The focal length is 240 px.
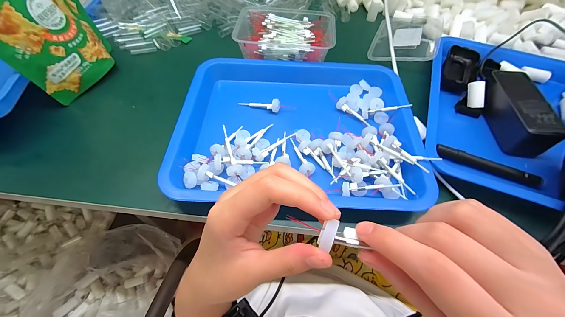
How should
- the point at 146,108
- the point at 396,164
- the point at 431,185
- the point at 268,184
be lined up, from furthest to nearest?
1. the point at 146,108
2. the point at 396,164
3. the point at 431,185
4. the point at 268,184

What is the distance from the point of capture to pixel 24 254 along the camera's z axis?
591 millimetres

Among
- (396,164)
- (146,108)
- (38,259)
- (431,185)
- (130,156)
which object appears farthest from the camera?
(38,259)

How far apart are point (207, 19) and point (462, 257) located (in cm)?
58.6

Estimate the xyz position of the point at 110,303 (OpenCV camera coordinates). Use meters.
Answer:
(-0.404, 0.342, 0.571)

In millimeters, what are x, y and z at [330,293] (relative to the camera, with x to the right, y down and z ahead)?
(78, 217, 392)

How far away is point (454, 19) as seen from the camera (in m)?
0.512

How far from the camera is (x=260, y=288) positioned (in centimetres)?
41.8

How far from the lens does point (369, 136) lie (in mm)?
317

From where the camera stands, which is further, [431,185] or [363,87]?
[363,87]

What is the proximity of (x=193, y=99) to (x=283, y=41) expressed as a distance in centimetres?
18.9

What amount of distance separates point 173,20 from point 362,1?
434 mm

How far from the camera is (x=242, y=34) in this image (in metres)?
0.435

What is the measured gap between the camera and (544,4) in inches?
19.74

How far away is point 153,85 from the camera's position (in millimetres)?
436

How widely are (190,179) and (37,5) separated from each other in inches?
12.66

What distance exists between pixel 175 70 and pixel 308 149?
1.048 ft

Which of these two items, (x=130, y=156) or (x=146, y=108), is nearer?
(x=130, y=156)

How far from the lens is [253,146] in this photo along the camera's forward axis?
33.7 centimetres

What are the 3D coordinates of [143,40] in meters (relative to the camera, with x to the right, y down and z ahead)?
(-0.277, -0.237, 0.486)

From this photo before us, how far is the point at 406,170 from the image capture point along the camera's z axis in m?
0.324

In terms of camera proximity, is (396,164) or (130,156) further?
(130,156)

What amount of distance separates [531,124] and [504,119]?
37 millimetres
